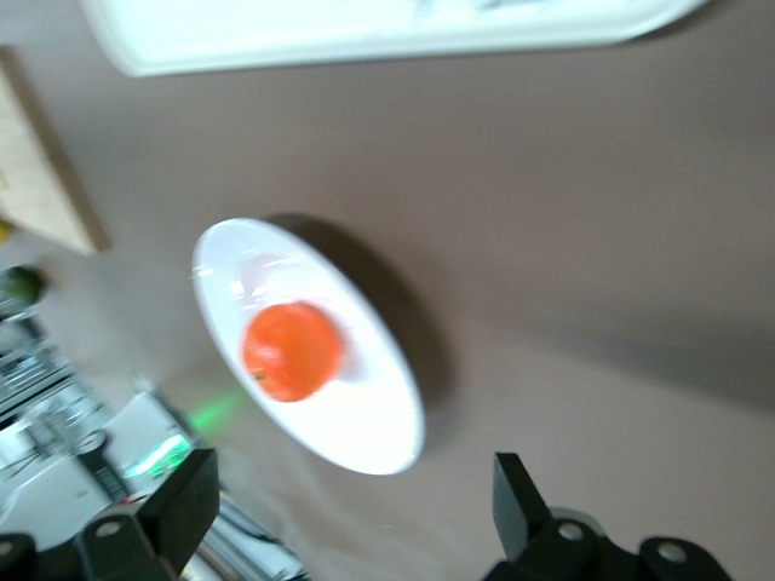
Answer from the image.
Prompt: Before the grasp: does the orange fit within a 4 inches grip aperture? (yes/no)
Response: yes

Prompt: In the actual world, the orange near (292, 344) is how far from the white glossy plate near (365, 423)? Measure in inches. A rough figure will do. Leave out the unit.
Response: 4

